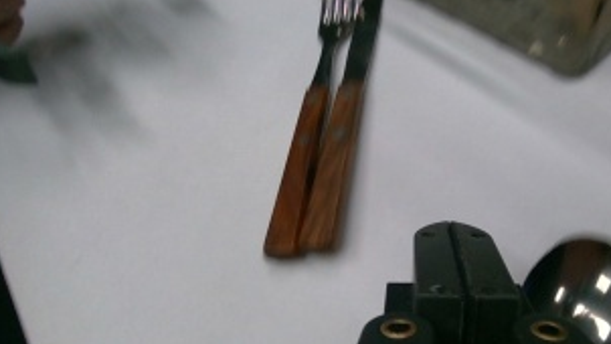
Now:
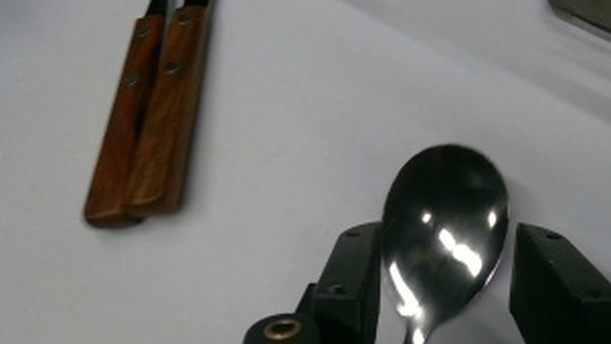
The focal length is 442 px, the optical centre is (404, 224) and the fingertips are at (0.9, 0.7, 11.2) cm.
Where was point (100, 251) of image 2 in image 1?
[270, 278]
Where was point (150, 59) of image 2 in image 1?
[318, 125]
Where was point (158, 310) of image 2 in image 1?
[318, 334]
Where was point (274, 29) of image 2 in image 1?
[417, 108]
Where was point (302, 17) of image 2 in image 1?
[441, 101]
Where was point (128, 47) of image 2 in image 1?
[299, 112]
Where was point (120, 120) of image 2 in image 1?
[294, 172]
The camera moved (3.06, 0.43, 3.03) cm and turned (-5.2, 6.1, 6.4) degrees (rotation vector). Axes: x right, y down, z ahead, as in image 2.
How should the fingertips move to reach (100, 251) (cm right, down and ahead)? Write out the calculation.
In image 1: (270, 278)
Lens distortion: small
Without the rotation = (270, 278) rotated by (5.2, -6.1, -6.4) degrees = (223, 257)
Parallax in x = 223 − 100 = 123 px
Pixels from centre = 223 − 404 = -181 px
Depth = (focal length × move right − pixels from centre × move ahead) / parallax = (442 × 3.06 − (-181) × 3.03) / 123 = (1352.52 − (-548.43)) / 123 = 1900.95 / 123 = 15.5 cm
Right of the camera = (x − centre x) × depth / focal length = (100 − 404) × 15.5 / 442 = -10.7 cm
Down from the camera = (y − centre y) × depth / focal length = (251 − 224) × 15.5 / 442 = 0.9 cm
Offset = (right, down, depth) − fingertips = (-10.7, 0.9, 15.5) − (0.9, 0.7, 11.2) = (-11.6, 0.2, 4.3) cm
Between the fingers? no
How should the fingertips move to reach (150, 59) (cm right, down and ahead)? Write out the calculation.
In image 1: (318, 125)
Lens distortion: small
Without the rotation = (318, 125) rotated by (5.2, -6.1, -6.4) degrees = (252, 92)
Parallax in x = 252 − 150 = 102 px
Pixels from centre = 252 − 404 = -152 px
Depth = (focal length × move right − pixels from centre × move ahead) / parallax = (442 × 3.06 − (-152) × 3.03) / 102 = (1352.52 − (-460.56)) / 102 = 1813.08 / 102 = 17.8 cm
Right of the camera ≈ -10.4 cm
Down from the camera ≈ -6.7 cm
Offset = (right, down, depth) − fingertips = (-10.4, -6.7, 17.8) − (0.9, 0.7, 11.2) = (-11.3, -7.4, 6.6) cm
Between the fingers? no
